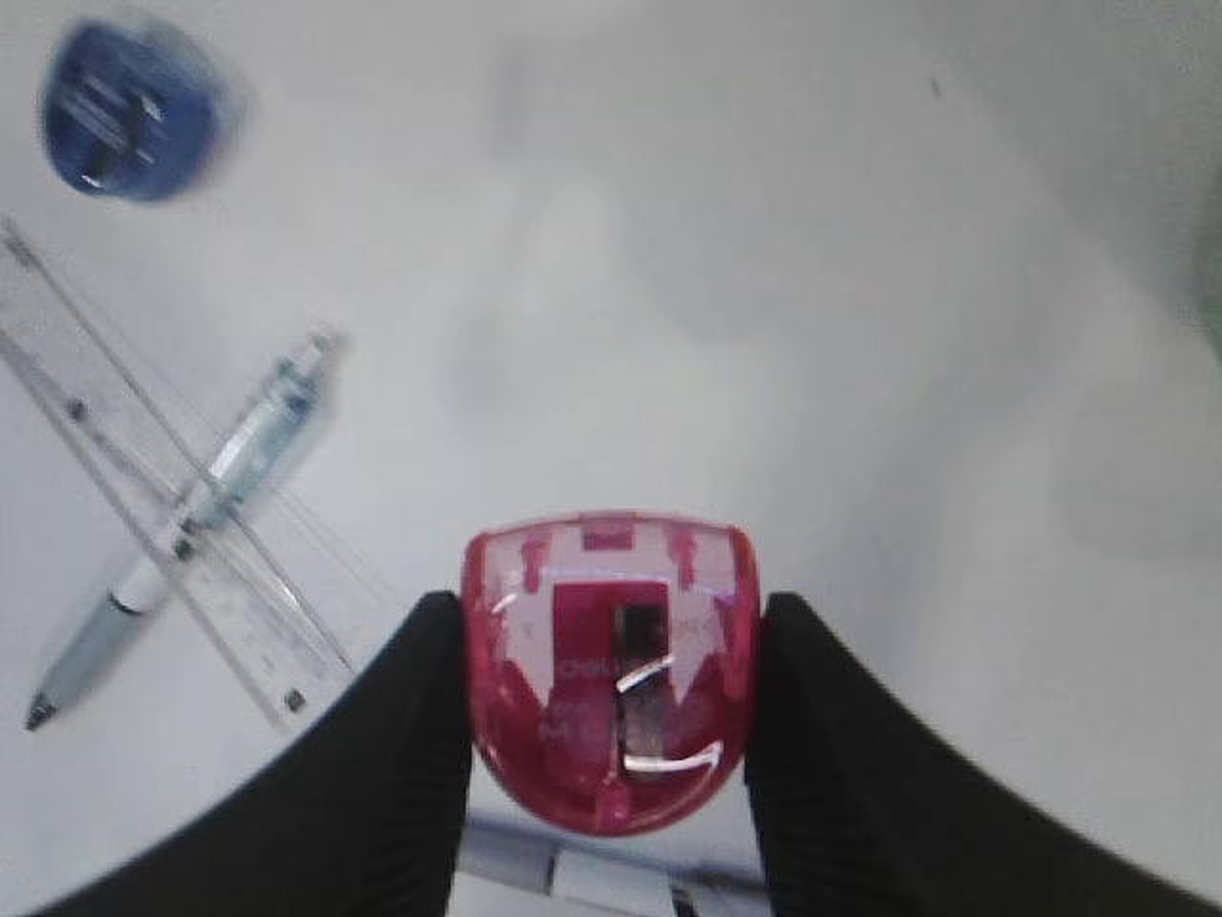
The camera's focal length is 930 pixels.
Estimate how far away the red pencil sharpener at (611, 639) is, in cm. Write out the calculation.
Real size ≈ 3.8 cm
Opposite edges: (611, 514), (611, 833)
Apparent size = 833 - 514 = 319 px
Depth = focal length · real size / apparent size = 930 · 3.8 / 319 = 11.1 cm
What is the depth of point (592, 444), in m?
0.24
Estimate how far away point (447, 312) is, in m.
0.25
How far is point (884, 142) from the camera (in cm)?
21.7
